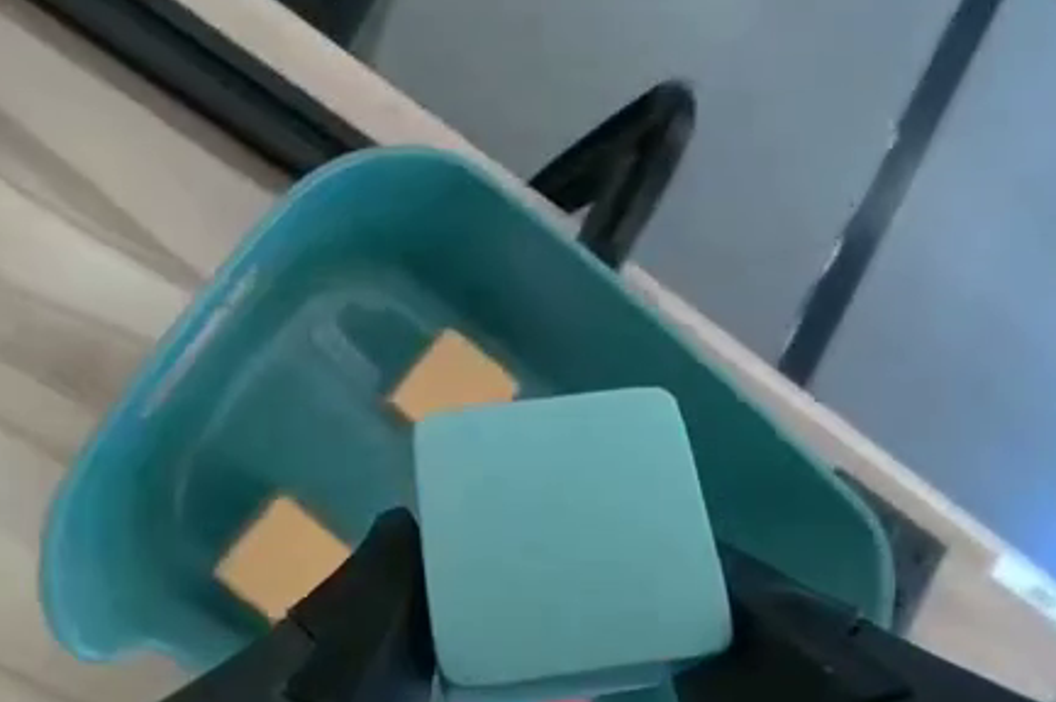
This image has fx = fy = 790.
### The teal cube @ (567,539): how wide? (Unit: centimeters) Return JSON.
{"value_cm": 3.1}

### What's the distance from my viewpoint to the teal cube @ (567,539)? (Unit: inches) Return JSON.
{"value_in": 3.3}

